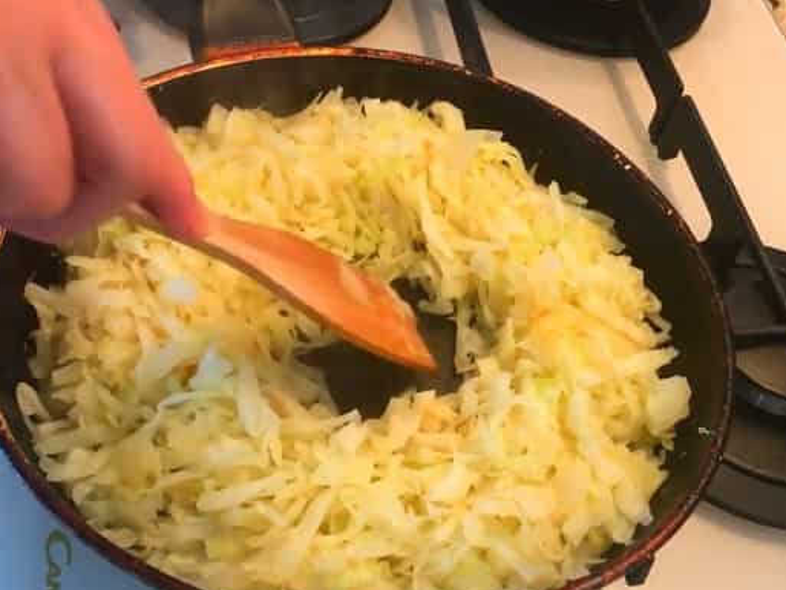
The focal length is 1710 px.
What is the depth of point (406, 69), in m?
0.671
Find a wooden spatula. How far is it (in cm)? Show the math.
Location: (314, 284)
Edges: (134, 204), (434, 360)
Apparent size = √((434 − 134)² + (360 − 204)²) = 338 px
Actual size ≈ 11.7 cm
Depth = focal length × actual size / apparent size = 1710 × 11.7 / 338 = 59.2 cm
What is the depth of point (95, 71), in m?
0.423
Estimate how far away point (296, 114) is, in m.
0.683
